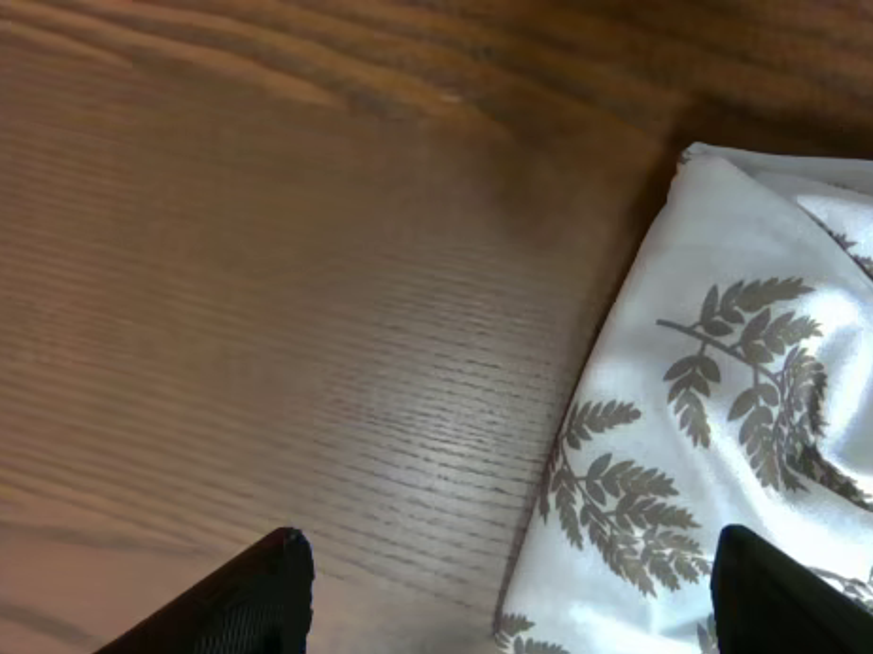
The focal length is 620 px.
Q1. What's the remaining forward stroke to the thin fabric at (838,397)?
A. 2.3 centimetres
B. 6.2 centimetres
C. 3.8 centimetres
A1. B

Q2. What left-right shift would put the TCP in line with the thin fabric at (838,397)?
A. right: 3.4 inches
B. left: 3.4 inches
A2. A

